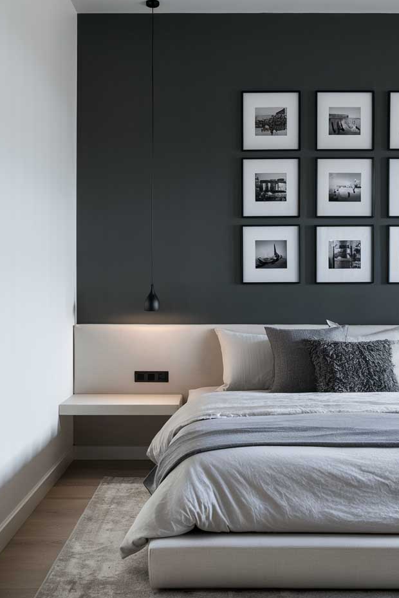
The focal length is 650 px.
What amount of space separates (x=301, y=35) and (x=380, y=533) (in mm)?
3317

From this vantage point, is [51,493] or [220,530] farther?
[51,493]

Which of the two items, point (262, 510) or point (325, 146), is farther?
point (325, 146)

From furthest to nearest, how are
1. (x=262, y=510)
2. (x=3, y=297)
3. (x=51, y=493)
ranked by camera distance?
(x=51, y=493), (x=3, y=297), (x=262, y=510)

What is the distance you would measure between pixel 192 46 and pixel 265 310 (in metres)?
1.87

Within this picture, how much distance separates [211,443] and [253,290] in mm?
1957

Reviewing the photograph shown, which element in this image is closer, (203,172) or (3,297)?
(3,297)

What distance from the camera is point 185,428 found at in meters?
2.94

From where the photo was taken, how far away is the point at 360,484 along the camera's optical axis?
2.38m

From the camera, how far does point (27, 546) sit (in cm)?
294

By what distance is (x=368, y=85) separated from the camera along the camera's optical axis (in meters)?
4.36

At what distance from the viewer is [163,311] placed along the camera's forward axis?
4.42 meters

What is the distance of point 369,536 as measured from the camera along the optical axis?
2366 mm

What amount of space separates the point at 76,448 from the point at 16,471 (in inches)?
51.5

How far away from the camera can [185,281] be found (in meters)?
4.42

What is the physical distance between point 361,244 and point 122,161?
172cm

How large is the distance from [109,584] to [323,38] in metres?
3.62

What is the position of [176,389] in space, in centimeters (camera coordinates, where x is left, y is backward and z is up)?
(16, -435, -60)

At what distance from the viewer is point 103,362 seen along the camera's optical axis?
14.3 feet

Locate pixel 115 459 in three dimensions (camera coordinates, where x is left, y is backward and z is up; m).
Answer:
(0.56, -4.42, -1.08)

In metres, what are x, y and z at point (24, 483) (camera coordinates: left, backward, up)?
(0.87, -3.29, -0.92)

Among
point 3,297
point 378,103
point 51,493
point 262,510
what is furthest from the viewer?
point 378,103

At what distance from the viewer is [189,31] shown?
4381 millimetres
